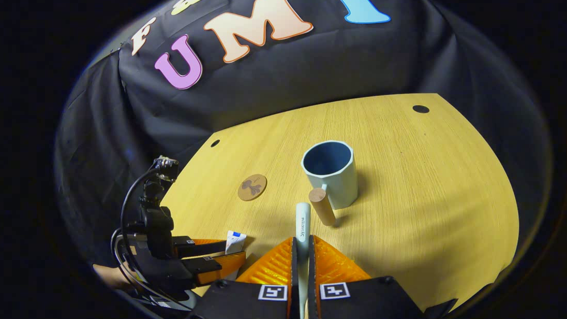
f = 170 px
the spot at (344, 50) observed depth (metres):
0.440
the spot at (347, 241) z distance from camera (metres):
0.211
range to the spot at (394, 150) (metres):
0.306
